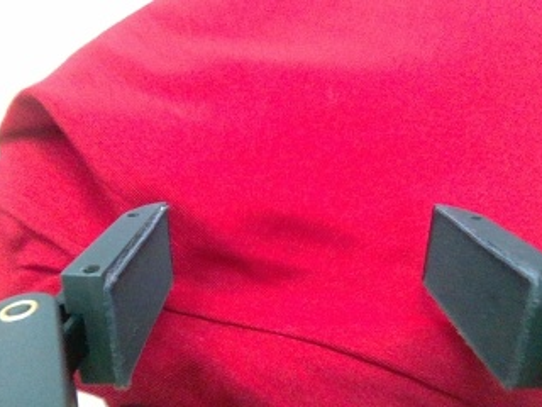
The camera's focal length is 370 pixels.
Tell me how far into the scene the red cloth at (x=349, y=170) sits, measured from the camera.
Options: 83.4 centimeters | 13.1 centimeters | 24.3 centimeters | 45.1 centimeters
13.1 centimeters
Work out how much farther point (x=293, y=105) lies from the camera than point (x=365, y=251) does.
2.0 centimeters
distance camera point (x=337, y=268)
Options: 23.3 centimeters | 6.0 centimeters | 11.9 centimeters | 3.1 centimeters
11.9 centimeters
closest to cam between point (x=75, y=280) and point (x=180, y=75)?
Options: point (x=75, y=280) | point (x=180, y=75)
point (x=75, y=280)
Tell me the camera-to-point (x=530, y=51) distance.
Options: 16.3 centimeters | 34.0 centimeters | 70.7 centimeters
16.3 centimeters
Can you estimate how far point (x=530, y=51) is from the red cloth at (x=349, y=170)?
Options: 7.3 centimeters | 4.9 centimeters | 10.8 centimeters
10.8 centimeters
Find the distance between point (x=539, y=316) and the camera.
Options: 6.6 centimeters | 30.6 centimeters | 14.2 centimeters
6.6 centimeters
